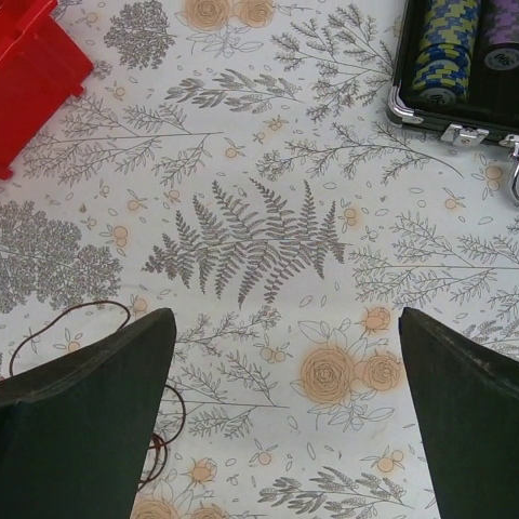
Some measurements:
How far are the fingers' ends from the red box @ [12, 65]? Use m. Leave out the unit.

0.276

